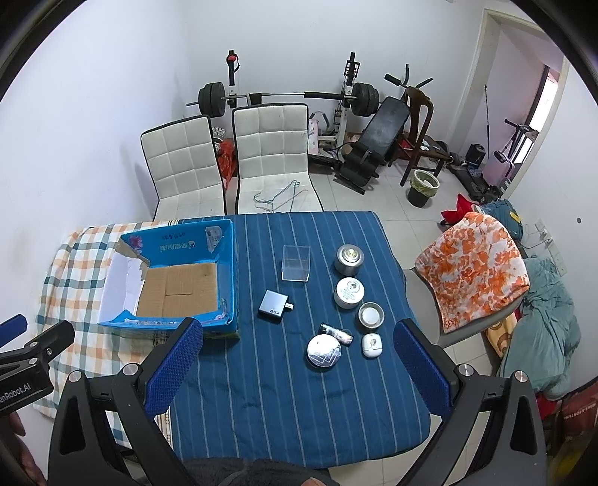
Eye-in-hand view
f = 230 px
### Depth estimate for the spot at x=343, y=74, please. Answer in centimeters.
Its depth is about 164.2 cm.

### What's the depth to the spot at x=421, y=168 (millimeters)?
2028 mm or so.

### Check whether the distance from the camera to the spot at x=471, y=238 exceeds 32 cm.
Yes.

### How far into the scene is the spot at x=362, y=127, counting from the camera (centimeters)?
207.0 cm.

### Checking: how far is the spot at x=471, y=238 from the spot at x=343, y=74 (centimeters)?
My estimate is 190.9 cm.

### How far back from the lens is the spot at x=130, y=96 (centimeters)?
It's roughly 80.5 cm from the lens.

